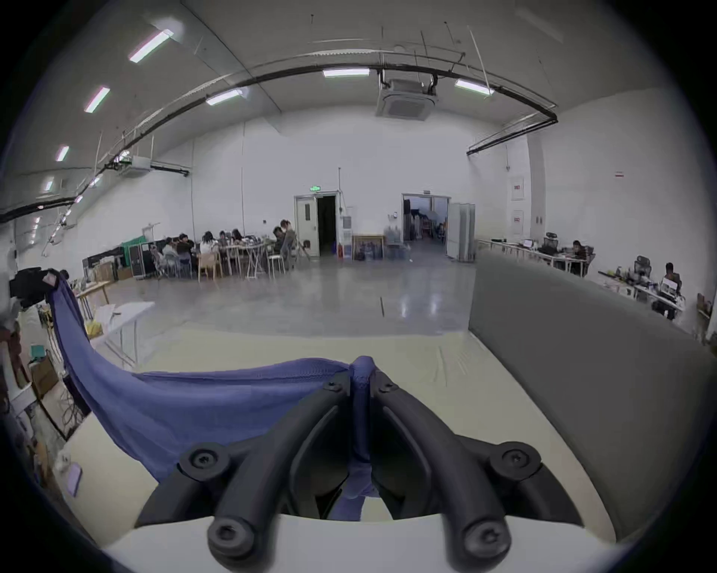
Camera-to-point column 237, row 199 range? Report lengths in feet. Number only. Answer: 21.1
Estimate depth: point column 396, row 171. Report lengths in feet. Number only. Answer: 20.7
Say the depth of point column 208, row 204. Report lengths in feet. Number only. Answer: 21.0
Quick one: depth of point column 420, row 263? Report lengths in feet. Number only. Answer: 19.5
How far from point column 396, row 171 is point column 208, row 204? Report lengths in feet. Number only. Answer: 22.9
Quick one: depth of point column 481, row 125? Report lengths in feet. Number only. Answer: 18.3
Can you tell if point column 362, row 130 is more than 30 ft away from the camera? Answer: no
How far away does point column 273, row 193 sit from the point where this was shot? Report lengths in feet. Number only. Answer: 21.1
